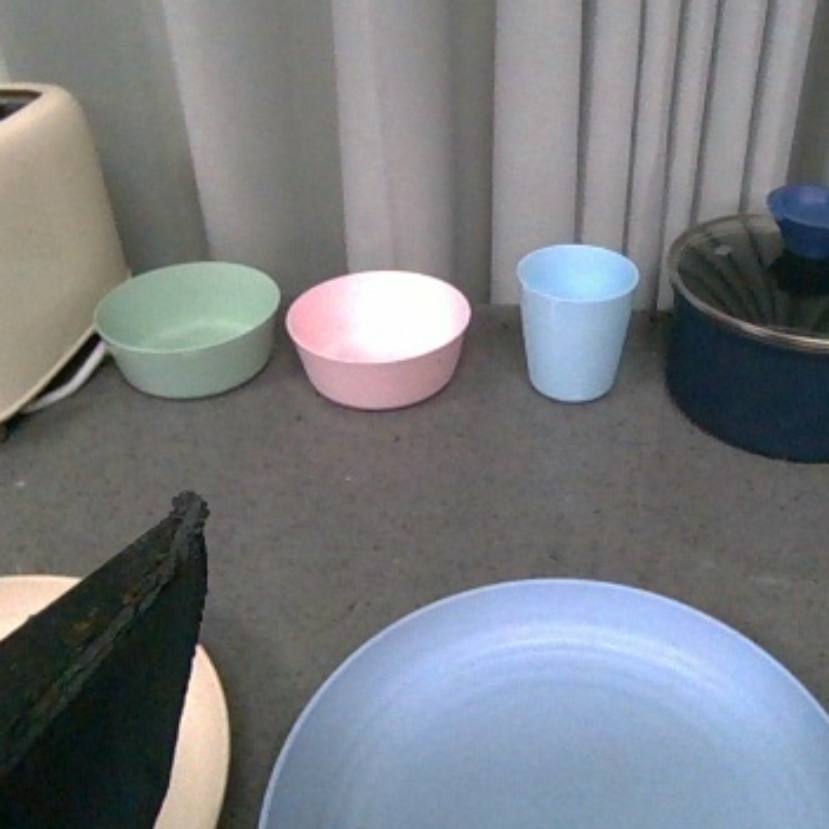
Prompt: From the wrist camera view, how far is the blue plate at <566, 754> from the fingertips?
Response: 0.318 meters

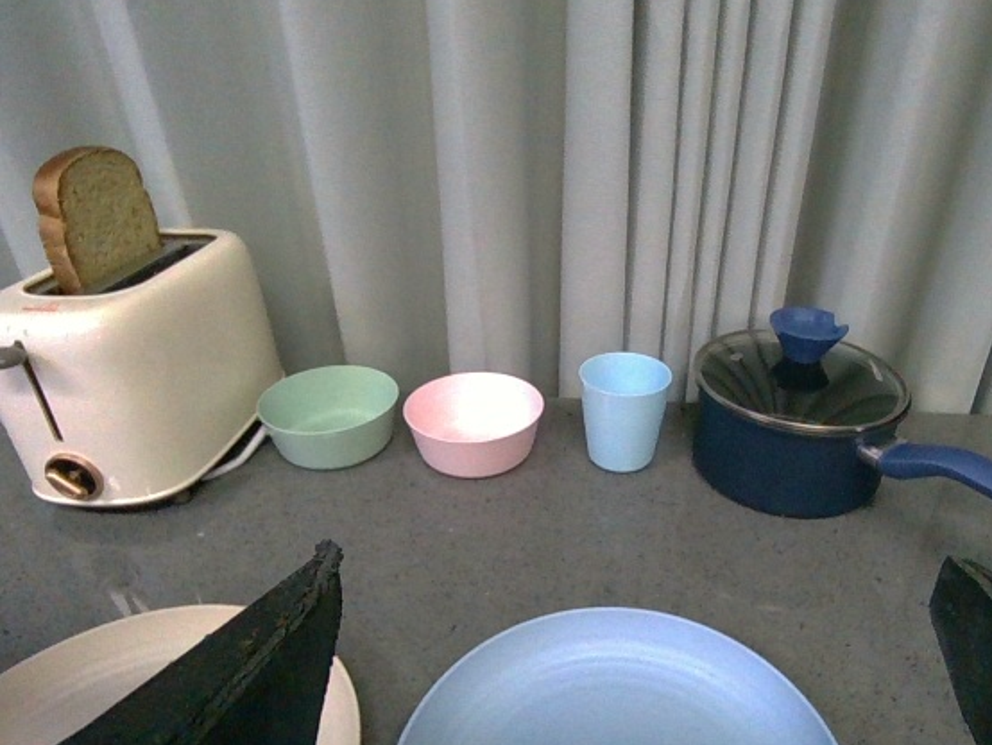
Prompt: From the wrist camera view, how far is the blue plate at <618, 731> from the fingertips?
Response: 0.321 meters

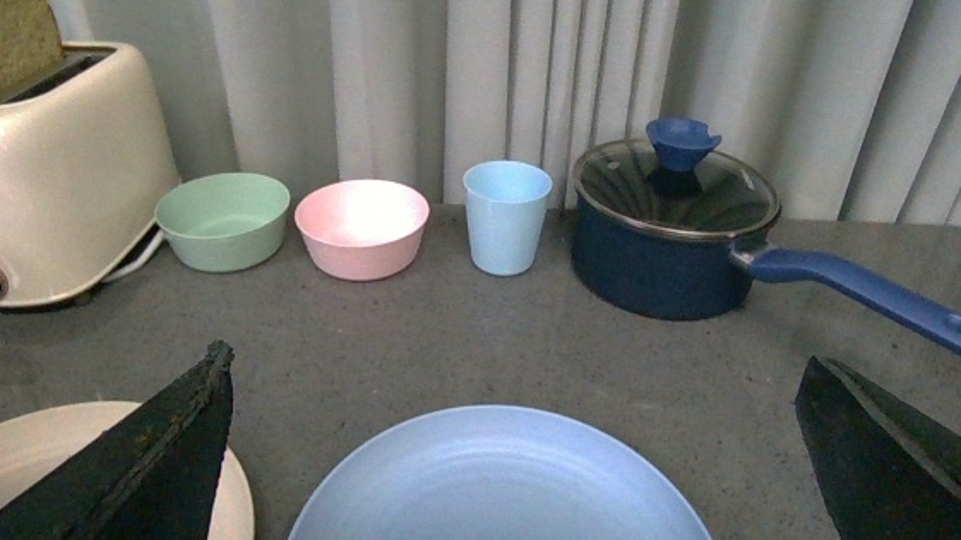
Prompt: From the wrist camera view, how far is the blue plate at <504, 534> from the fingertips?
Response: 0.317 meters

